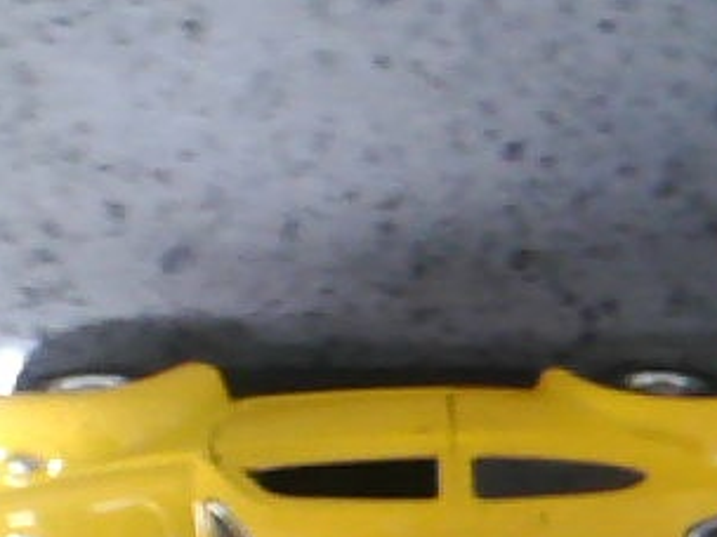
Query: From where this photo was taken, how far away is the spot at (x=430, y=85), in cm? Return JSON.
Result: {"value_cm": 14.3}
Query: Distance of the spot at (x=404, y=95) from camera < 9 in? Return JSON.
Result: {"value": true}
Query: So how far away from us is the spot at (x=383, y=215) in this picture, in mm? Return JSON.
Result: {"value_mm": 145}
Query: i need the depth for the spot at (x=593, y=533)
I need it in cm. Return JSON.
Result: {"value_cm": 11.0}
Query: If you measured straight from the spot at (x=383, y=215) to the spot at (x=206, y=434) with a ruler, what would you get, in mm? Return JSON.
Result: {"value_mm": 39}
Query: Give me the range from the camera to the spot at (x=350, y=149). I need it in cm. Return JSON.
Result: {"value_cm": 14.4}
